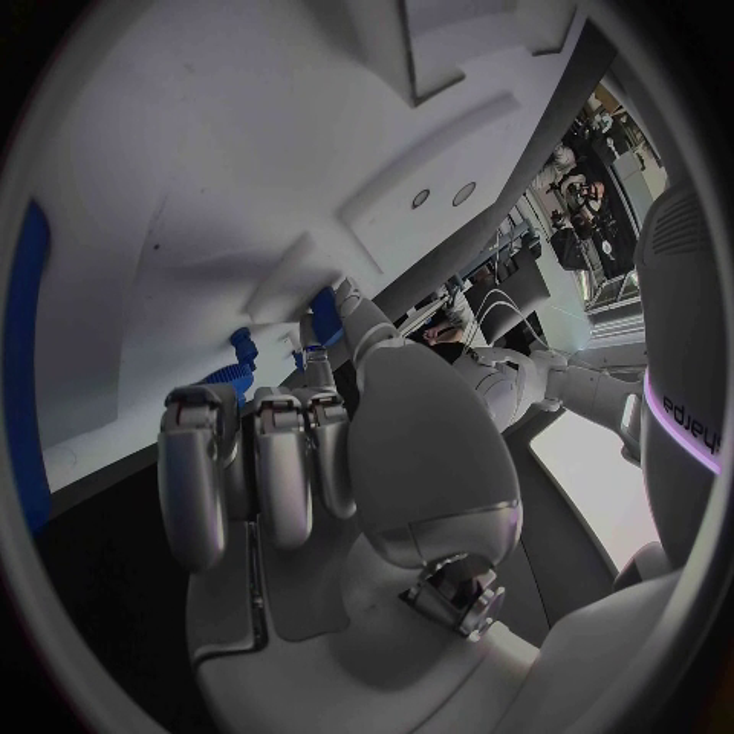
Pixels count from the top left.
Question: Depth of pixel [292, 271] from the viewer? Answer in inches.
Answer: It's about 3.6 inches away.

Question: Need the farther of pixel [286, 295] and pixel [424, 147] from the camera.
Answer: Pixel [286, 295] is deeper.

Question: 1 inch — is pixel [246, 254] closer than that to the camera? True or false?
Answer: False.

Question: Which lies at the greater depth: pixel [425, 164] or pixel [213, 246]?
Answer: My answer is pixel [425, 164].

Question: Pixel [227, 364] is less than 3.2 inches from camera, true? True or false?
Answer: False.

